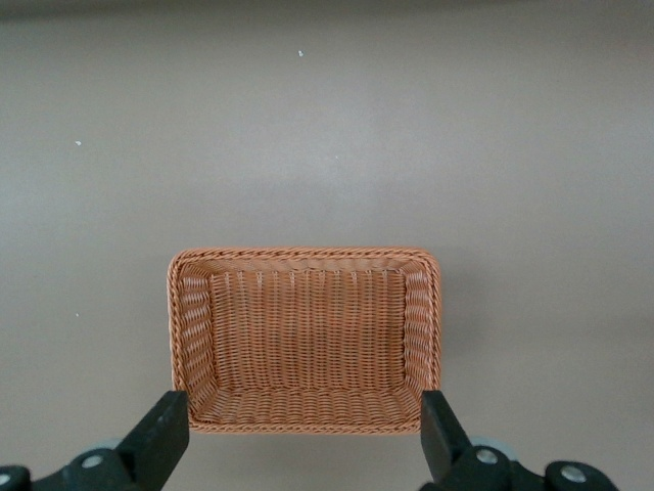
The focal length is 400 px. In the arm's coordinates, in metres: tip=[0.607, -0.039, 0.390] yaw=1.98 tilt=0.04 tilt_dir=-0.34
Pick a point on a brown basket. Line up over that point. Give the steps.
Brown basket: pixel (293, 340)
Going straight down, the gripper lands at: (330, 263)
Gap right in the image ≈ -0.055 m
Gap up in the image ≈ -0.110 m
Image right, in the arm's axes = (cos(yaw), sin(yaw)) = (cos(1.98), sin(1.98)) = (-0.398, 0.917)
Image up, in the arm's axes = (-sin(yaw), cos(yaw)) = (-0.917, -0.398)
Move = gap right * image right + gap up * image up = -0.055 * (-0.398, 0.917) + (-0.110) * (-0.917, -0.398) = (0.123, -0.007) m
Goal = tip + move = (0.607, -0.039) + (0.123, -0.007) = (0.730, -0.046) m
Distance to move = sqrt(0.123^2 + (-0.007)^2) = 0.123 m
Lined up before the move (within 0.02 m)? 0.123 >= 0.02, so no
